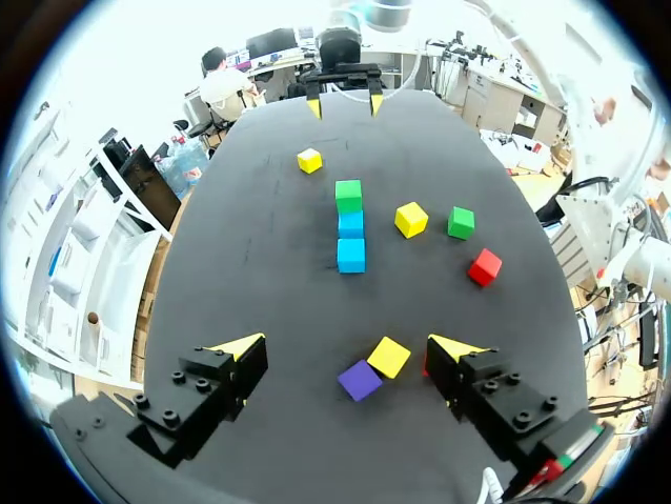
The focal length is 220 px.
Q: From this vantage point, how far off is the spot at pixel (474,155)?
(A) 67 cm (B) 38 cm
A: B
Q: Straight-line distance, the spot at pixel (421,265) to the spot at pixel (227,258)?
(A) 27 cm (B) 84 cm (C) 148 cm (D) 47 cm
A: A
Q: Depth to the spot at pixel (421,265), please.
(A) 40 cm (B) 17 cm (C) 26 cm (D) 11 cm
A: C
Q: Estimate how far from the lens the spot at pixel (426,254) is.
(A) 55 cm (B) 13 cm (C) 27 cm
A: C
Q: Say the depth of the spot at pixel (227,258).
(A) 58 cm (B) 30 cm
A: B
